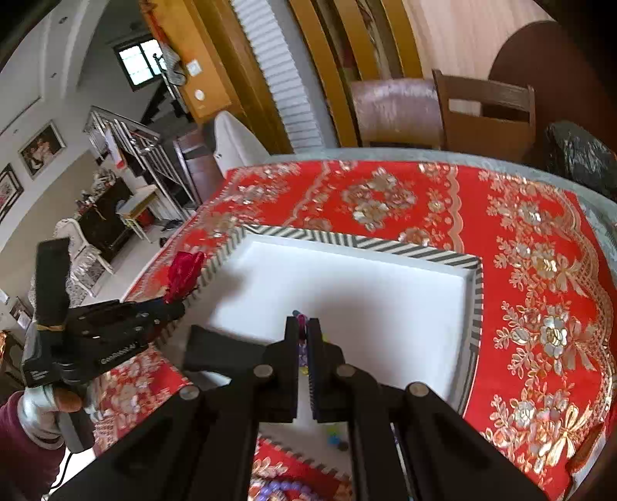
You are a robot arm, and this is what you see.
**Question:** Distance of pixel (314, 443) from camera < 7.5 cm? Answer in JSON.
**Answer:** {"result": false}

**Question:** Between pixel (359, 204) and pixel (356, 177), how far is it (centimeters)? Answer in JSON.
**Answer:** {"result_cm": 9.4}

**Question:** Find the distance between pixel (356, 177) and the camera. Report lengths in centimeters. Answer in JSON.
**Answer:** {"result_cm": 42.4}

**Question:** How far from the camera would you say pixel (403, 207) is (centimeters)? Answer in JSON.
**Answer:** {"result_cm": 32.9}

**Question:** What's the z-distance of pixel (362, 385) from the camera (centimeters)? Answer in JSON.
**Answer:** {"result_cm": 7.0}

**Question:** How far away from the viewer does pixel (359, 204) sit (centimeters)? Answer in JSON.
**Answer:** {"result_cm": 36.5}

